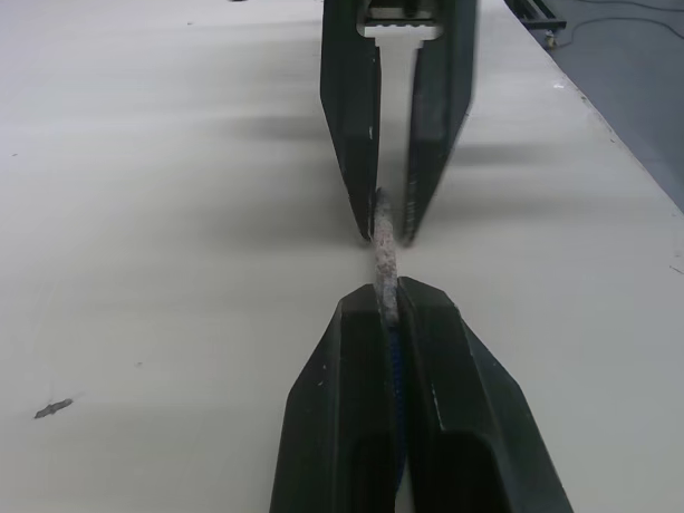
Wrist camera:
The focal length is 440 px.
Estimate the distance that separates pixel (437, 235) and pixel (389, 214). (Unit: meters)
I'd say 0.016 m.
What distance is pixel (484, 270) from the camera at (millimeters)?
Around 117 mm.
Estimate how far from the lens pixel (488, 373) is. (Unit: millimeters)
67 mm from the camera.
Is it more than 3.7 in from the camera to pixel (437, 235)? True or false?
True.
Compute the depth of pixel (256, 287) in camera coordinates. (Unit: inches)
Its depth is about 4.6 in.
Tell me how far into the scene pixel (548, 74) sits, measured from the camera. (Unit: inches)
8.1 in or so.
